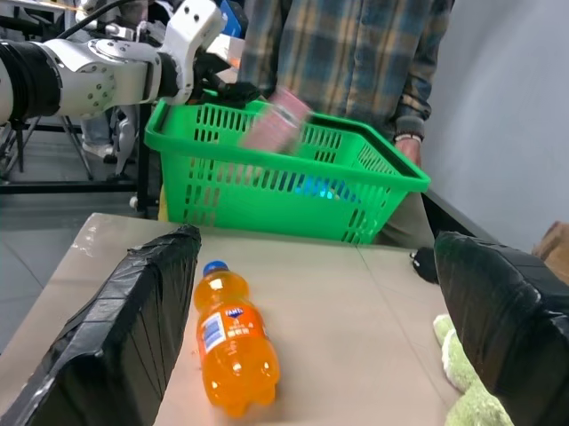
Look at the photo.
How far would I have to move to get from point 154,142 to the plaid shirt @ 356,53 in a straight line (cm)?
58.9 centimetres or so.
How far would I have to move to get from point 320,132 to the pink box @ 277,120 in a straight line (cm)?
23.3 centimetres or so.
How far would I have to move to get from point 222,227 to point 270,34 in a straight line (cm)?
53.3 centimetres or so.
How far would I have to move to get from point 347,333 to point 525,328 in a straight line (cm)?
34.0 centimetres or so.
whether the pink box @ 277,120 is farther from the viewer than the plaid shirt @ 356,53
No
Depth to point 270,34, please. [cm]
Roughly 80.6 centimetres.
